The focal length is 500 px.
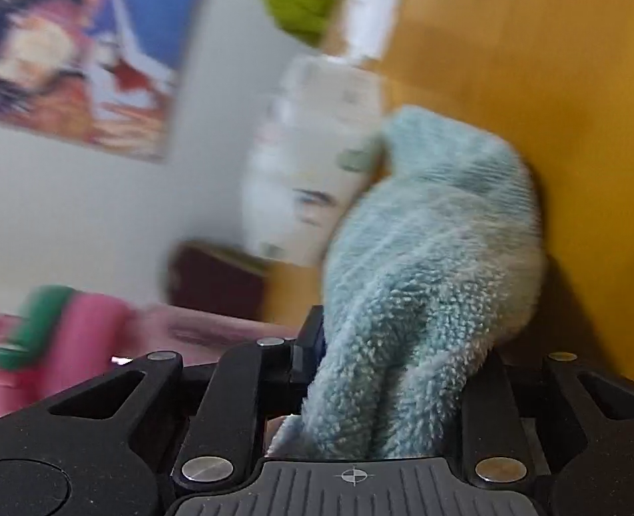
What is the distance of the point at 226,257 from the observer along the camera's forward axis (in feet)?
5.88

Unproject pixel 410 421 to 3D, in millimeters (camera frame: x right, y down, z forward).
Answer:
(16, 29, 83)

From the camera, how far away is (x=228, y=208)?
5.819 ft

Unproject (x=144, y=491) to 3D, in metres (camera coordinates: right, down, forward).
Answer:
(-0.022, 0.030, 0.055)

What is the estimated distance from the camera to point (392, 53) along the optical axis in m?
0.38

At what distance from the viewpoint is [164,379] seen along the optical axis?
83 mm

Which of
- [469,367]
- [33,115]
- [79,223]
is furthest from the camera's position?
[79,223]

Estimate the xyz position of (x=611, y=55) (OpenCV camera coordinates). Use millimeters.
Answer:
(101, -69, 139)

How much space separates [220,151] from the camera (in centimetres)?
166.1

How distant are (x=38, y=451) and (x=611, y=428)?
8.3cm

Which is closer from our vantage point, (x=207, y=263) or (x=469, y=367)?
(x=469, y=367)

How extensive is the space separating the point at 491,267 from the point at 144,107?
1.66 m

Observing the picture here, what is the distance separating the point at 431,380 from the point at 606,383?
0.104 feet

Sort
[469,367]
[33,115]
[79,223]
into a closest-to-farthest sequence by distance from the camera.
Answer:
[469,367]
[33,115]
[79,223]

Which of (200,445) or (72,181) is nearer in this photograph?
(200,445)

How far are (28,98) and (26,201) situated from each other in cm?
40.3

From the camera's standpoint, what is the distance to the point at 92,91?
1506 millimetres

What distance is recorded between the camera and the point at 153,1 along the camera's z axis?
138.2 centimetres

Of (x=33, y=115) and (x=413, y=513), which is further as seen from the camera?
(x=33, y=115)

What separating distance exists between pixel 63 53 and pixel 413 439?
69.28 inches

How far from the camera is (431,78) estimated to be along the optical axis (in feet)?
0.96

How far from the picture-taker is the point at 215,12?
55.95 inches

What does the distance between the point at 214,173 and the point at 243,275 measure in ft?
1.23
